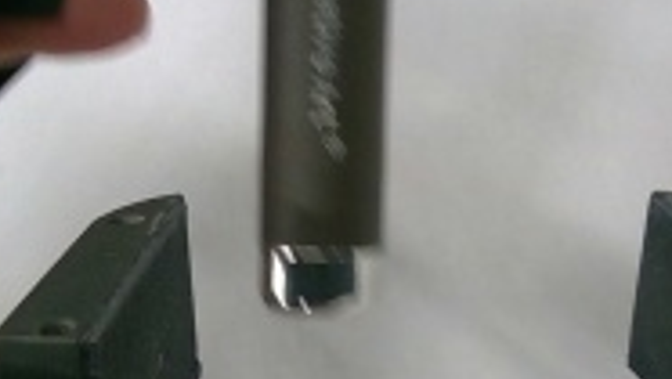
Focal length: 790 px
Pixel (214,232) has a depth from the camera of 0.242 meters.
Pixel (77,344) and pixel (355,146) sit about 0.057 meters from each other.
The extra depth of pixel (355,146) over pixel (12,348) is 0.046 meters.
From the lens, pixel (493,41) is about 0.227 meters away.
The real-world distance between pixel (413,221) and pixel (493,41) is approximately 0.061 meters.
